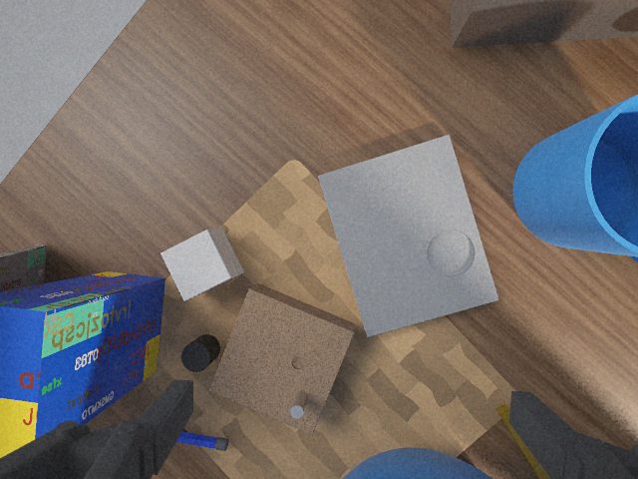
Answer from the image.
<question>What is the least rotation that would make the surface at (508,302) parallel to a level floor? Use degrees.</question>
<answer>0 deg</answer>
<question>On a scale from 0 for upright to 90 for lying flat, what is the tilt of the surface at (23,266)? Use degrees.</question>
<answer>21 deg</answer>
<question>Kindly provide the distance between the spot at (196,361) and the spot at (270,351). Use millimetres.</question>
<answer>64 millimeters</answer>
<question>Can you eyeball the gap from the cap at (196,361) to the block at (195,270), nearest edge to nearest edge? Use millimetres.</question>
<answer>36 millimeters</answer>
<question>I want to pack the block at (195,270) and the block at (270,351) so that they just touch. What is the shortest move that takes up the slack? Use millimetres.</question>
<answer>15 millimeters</answer>
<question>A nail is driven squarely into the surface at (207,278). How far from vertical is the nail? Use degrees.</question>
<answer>0 deg</answer>
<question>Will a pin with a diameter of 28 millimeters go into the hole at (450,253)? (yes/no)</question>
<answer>yes</answer>
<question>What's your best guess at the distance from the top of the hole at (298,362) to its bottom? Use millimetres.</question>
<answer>3 millimeters</answer>
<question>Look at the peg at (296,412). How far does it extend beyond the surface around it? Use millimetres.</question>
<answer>30 millimeters</answer>
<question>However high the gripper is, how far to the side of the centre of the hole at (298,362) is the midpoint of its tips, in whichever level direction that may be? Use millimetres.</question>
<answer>68 millimeters</answer>
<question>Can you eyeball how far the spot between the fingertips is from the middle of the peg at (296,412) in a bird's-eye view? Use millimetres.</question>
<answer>89 millimeters</answer>
